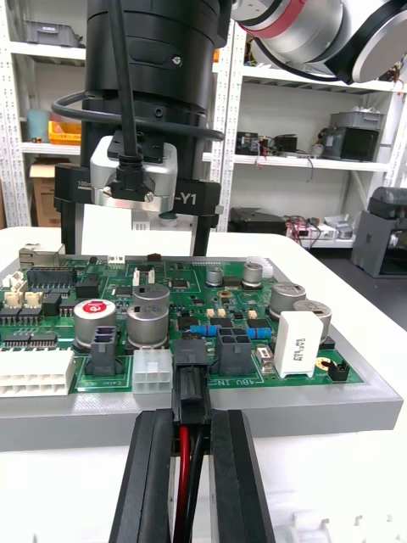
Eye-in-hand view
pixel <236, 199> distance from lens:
9.5 feet.
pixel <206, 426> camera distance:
0.3 feet.
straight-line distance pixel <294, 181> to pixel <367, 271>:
3.2 feet.
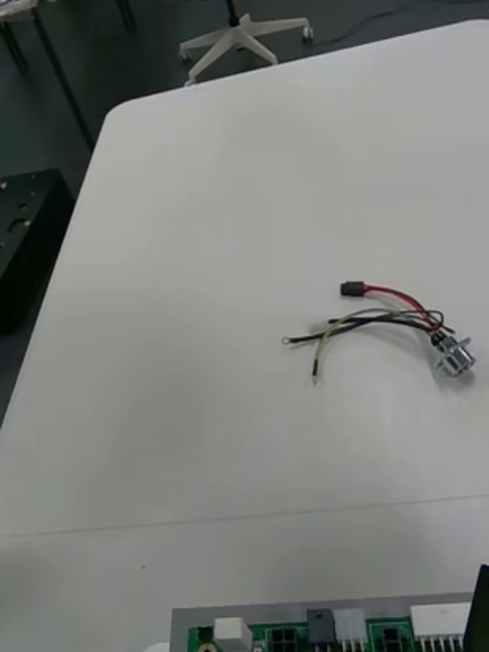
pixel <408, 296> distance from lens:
2.2 feet.
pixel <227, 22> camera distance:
10.7 feet.
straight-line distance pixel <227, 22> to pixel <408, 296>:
10.1 feet.
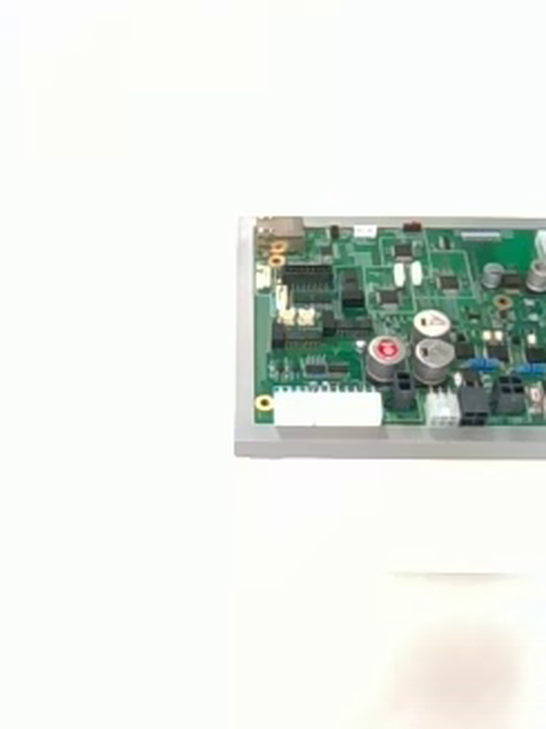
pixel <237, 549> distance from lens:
1.8 feet.
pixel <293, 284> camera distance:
1.6 feet.
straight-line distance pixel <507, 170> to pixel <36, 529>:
1.7 feet.
